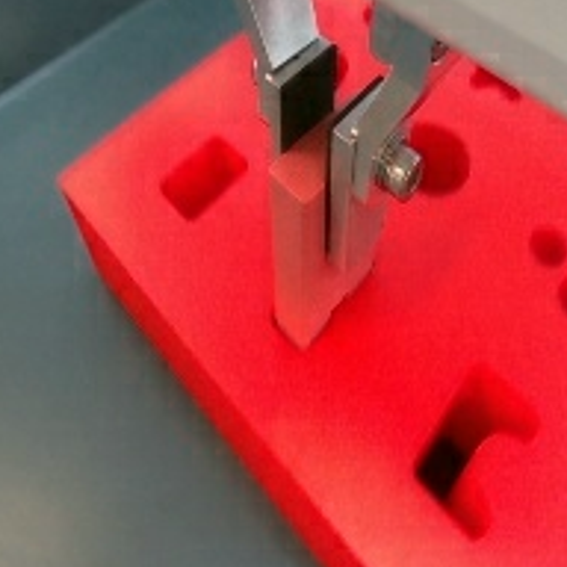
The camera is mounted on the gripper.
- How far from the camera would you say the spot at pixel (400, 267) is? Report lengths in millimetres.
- It's about 178 millimetres away.
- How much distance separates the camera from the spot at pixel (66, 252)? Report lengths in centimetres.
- Looks like 25.1 centimetres.
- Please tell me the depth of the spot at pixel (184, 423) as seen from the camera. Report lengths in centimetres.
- Roughly 20.4 centimetres.
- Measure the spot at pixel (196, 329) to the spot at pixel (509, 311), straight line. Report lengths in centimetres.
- Somewhere around 11.5 centimetres.
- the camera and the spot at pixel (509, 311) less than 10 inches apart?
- Yes.
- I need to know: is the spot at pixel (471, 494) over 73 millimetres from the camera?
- Yes.
